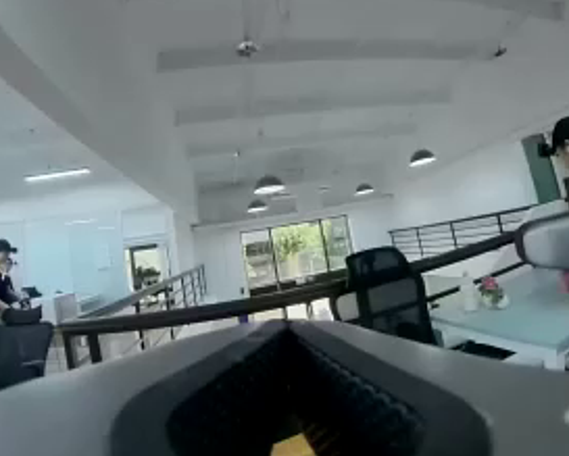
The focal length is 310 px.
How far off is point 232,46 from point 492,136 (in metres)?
5.42

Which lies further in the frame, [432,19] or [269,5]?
[432,19]

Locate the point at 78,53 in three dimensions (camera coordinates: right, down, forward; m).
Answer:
(-1.266, -1.007, 1.513)

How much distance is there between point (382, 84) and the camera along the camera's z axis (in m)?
5.30

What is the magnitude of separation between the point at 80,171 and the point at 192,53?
3058 mm

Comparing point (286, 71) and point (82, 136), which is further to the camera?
point (286, 71)

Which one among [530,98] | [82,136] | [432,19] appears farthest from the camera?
[530,98]

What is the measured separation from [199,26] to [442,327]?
12.462 feet

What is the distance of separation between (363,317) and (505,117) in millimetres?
6082

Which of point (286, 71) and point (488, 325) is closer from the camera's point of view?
point (488, 325)

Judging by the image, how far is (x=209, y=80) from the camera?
4.29 m

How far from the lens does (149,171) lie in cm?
339.0

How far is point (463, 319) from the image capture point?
55.45 inches

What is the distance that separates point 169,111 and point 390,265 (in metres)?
4.60

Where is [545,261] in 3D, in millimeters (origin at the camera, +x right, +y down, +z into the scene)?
(136, 22, 138)

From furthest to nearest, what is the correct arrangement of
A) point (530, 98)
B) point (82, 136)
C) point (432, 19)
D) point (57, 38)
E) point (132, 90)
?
point (530, 98) > point (432, 19) > point (132, 90) > point (82, 136) > point (57, 38)

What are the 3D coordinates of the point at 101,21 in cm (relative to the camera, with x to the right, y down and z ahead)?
(-136.6, -144.9, 179.4)

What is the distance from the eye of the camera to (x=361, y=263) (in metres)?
1.52

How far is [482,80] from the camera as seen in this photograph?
17.265ft

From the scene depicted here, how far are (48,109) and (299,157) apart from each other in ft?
19.52

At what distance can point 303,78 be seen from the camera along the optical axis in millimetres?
4646

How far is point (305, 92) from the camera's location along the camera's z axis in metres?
5.20

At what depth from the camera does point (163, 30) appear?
308.7cm
